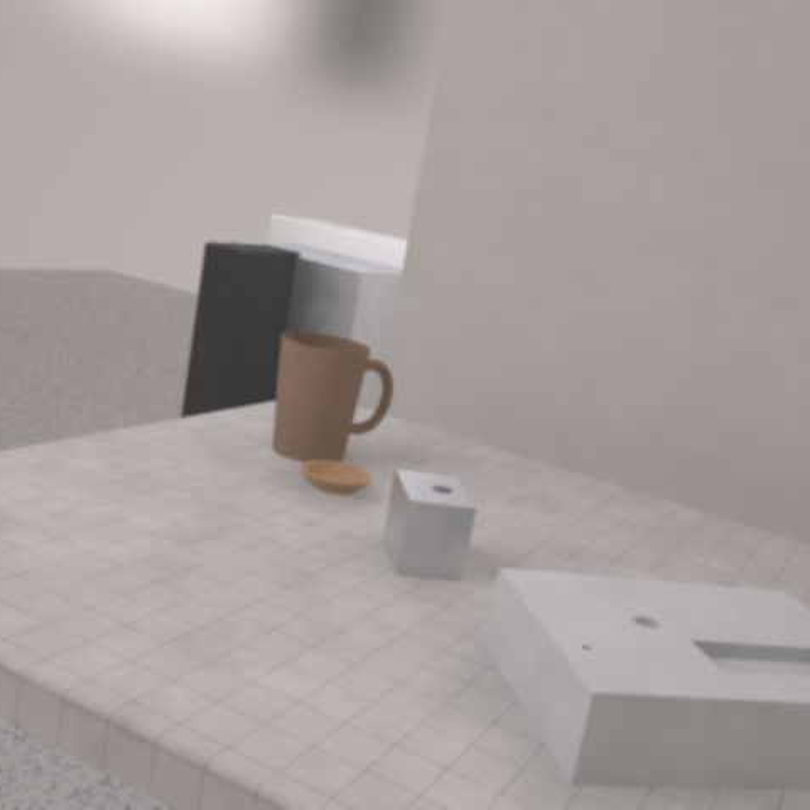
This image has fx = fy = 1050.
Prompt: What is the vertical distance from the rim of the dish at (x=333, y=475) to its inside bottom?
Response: About 0.4 inches.

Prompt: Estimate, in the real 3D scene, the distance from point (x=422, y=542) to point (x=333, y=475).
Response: About 7.5 inches.

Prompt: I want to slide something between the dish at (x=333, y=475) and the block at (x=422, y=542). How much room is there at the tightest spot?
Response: About 3.1 inches.

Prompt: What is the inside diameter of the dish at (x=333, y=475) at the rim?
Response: About 1.8 inches.

